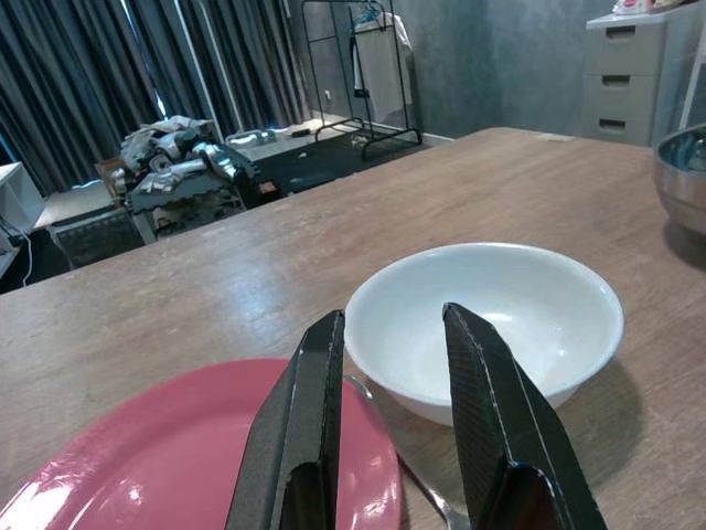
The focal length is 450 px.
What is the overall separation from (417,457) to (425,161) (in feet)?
1.716

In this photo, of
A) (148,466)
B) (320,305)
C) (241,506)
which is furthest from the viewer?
(320,305)

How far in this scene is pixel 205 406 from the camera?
285mm

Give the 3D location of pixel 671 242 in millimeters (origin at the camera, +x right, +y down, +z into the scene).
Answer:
(260, -17, 373)

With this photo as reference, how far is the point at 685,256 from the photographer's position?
350mm

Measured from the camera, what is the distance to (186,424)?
278 mm

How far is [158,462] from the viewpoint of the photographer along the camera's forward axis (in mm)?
260

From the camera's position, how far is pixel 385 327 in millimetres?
297

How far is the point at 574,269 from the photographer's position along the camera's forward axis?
278 mm

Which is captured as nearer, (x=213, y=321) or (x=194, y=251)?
(x=213, y=321)

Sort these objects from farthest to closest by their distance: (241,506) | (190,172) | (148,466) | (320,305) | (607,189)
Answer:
(190,172) > (607,189) > (320,305) > (148,466) > (241,506)

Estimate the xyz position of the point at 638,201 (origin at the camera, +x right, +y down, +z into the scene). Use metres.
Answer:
(0.280, -0.062, 0.449)

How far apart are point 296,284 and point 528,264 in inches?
8.45

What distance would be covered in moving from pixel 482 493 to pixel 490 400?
0.015 meters

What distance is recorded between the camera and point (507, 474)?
0.218 feet

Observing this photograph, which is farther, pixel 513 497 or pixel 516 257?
pixel 516 257

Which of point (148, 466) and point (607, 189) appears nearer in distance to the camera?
point (148, 466)

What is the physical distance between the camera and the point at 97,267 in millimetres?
555

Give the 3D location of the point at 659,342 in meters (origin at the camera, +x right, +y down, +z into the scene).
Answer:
(0.186, 0.049, 0.277)

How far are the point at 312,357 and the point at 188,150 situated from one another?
79.24 inches

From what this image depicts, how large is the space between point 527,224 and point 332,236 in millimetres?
207

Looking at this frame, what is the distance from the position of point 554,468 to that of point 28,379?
1.442 ft

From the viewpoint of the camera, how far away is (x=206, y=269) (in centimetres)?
49.2
